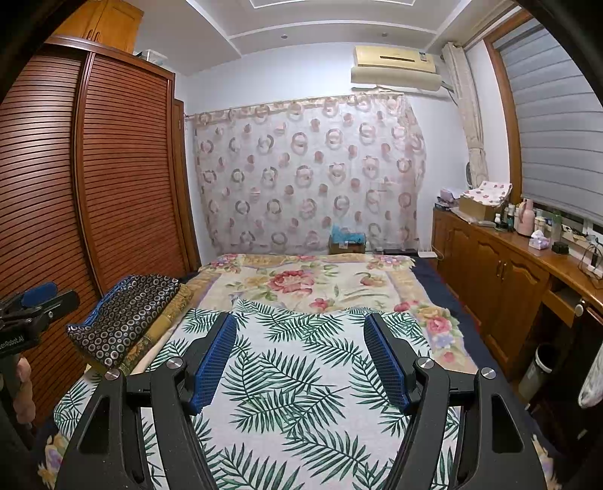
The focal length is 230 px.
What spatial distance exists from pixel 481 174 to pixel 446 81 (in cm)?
100.5

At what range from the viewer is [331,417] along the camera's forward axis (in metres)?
0.258

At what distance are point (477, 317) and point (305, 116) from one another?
223.1 cm

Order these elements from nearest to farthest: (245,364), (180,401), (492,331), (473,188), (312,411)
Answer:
(180,401), (312,411), (245,364), (492,331), (473,188)

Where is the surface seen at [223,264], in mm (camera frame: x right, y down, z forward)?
(-503, 38, 1511)

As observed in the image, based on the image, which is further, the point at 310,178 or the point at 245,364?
the point at 310,178

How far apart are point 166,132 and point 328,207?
1546mm

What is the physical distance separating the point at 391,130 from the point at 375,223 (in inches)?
36.11

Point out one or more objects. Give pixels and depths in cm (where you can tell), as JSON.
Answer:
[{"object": "box", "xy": [347, 241], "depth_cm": 208.0}, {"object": "wooden cabinet", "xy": [509, 271]}, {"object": "bin", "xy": [539, 366]}]

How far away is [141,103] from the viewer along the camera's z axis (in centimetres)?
87.8

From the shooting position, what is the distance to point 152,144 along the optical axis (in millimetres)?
1062

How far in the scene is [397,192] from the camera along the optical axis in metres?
2.035

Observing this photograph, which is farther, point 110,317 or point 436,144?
point 436,144

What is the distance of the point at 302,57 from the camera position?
1.722m

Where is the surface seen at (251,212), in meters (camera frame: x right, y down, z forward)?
(-0.478, -0.465, 2.306)

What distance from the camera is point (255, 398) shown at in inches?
11.77

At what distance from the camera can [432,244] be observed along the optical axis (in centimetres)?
214.9

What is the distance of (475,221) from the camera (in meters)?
1.386
